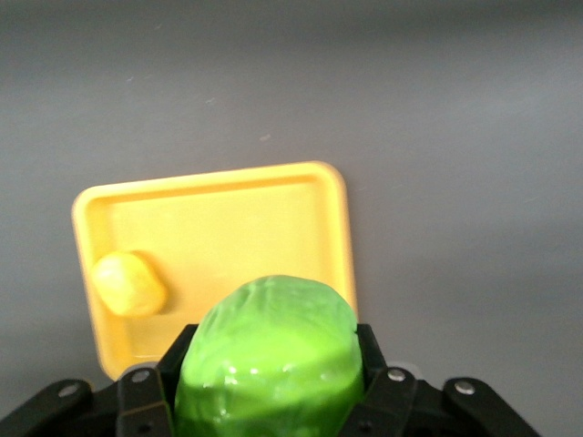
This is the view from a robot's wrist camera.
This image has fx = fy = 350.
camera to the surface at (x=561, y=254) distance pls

The surface at (x=561, y=254) sits about 434 mm away.

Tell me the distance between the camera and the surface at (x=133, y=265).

Its depth is about 425 mm.

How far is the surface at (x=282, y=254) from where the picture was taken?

Its depth is about 447 mm.

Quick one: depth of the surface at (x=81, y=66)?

It's 430 mm away.

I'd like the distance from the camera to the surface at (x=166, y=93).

430 mm.

